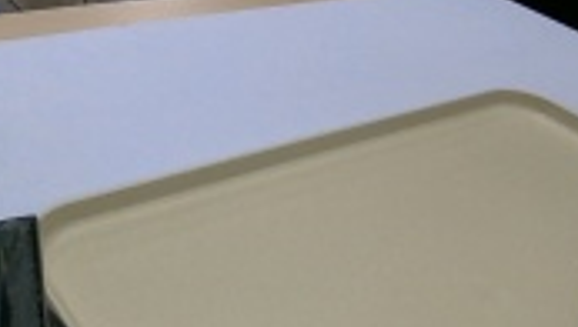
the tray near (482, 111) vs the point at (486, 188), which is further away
The tray near (482, 111).
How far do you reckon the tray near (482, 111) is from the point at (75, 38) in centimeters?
29.4 centimetres.
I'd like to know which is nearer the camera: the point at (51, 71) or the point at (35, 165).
The point at (35, 165).
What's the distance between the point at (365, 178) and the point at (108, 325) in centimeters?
18.6 centimetres.
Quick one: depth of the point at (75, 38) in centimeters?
51.8 centimetres.
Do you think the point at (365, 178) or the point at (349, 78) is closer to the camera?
The point at (365, 178).
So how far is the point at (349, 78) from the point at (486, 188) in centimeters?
15.0 centimetres.
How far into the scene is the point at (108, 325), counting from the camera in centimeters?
28.5 centimetres.
